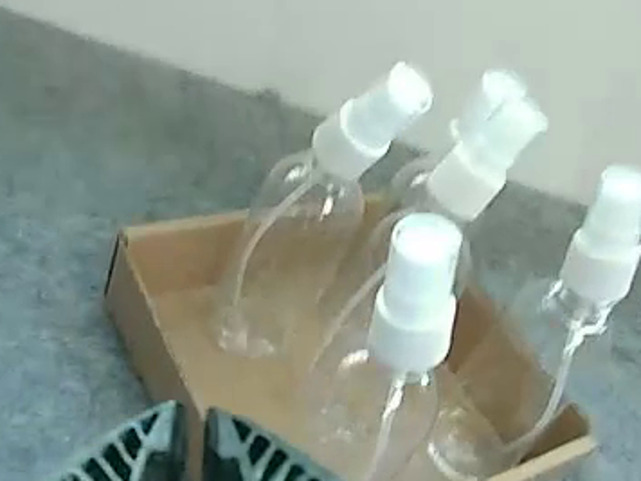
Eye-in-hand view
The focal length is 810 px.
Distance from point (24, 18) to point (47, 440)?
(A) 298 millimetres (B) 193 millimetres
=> A
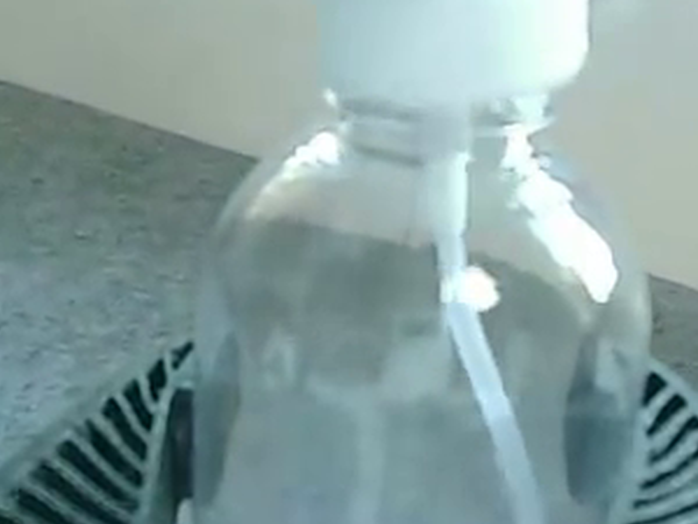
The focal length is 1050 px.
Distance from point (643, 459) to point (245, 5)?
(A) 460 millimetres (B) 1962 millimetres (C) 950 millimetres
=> A
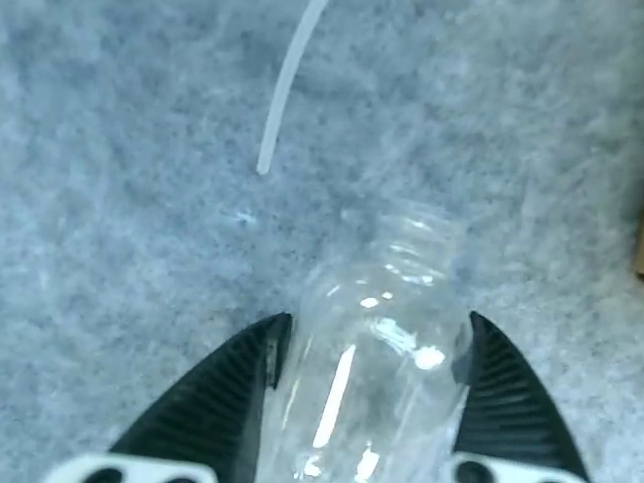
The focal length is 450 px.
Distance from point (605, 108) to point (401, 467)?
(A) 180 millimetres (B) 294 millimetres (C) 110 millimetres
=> C
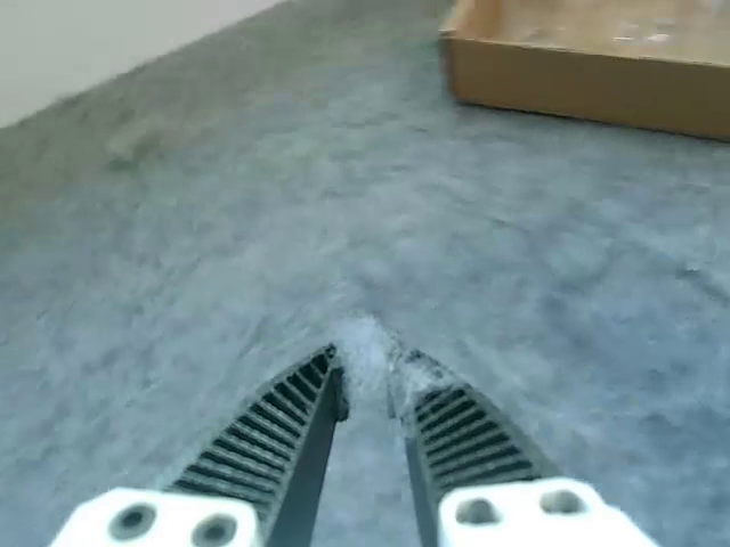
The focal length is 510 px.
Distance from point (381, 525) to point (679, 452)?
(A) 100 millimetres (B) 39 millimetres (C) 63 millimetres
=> A
